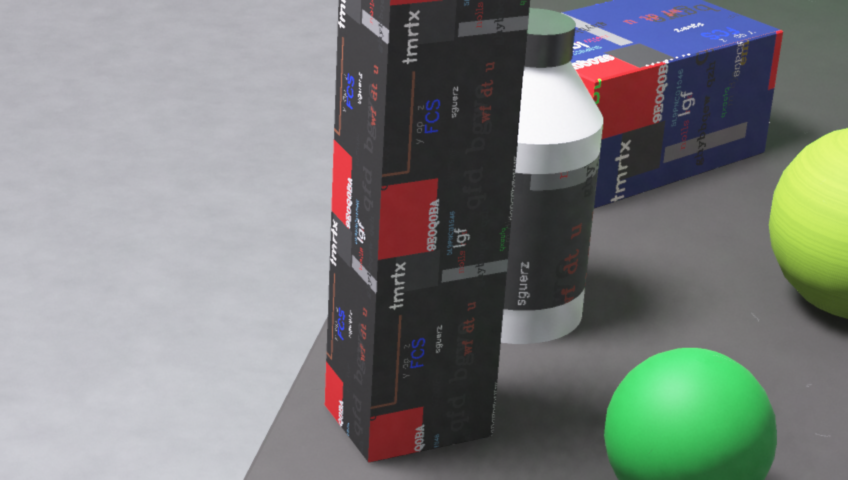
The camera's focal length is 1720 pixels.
Operator: Is the camera closer to point 584,1 than to point 345,173?
Robot: no
Operator: Between point 485,147 and point 685,12, what's the distance?
Robot: ~32.1 cm
Operator: Check whether point 521,140 lies at a greater depth than point 685,12.
Robot: no
Operator: If I'm looking through this camera, how far away is point 653,209?
Robot: ~79.6 cm
Operator: Checking: how far is point 400,413 from my camera right now?
Robot: ~59.2 cm
Operator: Estimate the distance that separates point 400,413 and point 345,173.
Robot: ~8.6 cm
Operator: Could you check if point 485,147 is closer to the camera than 23 cm?
Robot: no
Operator: How long would a straight line from point 521,140 to point 584,1 be?
Robot: ~44.3 cm
